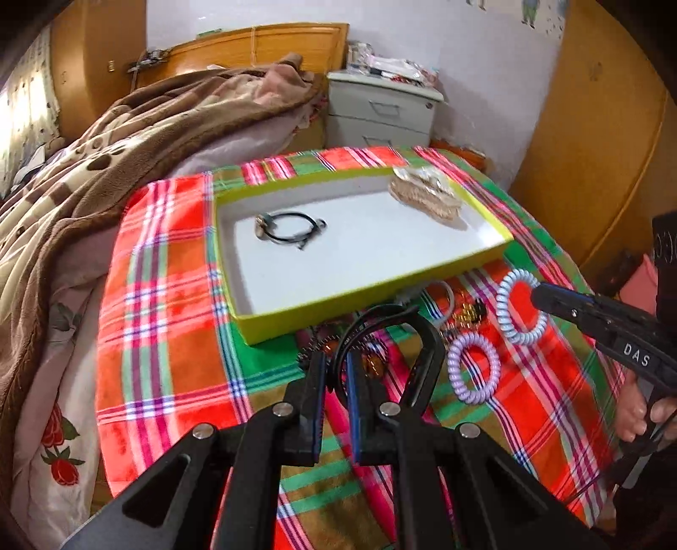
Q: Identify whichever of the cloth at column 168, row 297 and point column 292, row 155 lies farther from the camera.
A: point column 292, row 155
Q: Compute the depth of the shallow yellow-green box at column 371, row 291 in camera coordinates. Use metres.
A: 0.177m
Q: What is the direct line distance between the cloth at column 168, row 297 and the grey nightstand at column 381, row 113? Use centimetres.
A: 89.4cm
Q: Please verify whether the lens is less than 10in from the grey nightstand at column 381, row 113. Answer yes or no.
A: no
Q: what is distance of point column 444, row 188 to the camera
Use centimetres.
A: 27.1cm
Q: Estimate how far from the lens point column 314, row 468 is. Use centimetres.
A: 12.8cm
